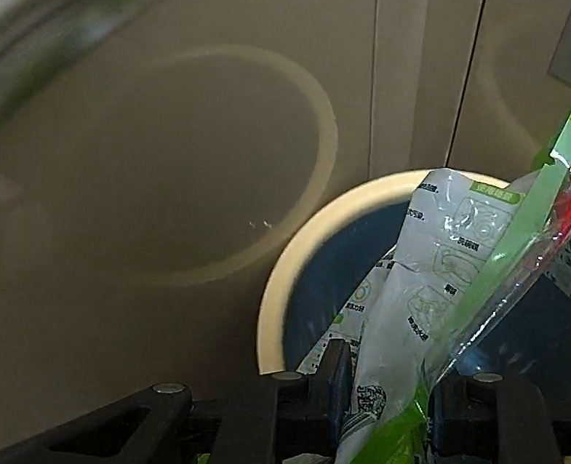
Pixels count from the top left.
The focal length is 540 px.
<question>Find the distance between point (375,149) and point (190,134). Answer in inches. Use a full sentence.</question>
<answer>The estimated distance from point (190,134) to point (375,149) is 9 in.</answer>
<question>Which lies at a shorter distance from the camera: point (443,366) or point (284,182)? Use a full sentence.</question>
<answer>Point (443,366) and point (284,182) differ in depth, and the closer of them is point (443,366).</answer>
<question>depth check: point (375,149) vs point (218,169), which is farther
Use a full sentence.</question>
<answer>Seen from the camera, of point (375,149) and point (218,169) the further one is point (375,149).</answer>
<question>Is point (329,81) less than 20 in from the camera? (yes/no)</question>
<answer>yes</answer>
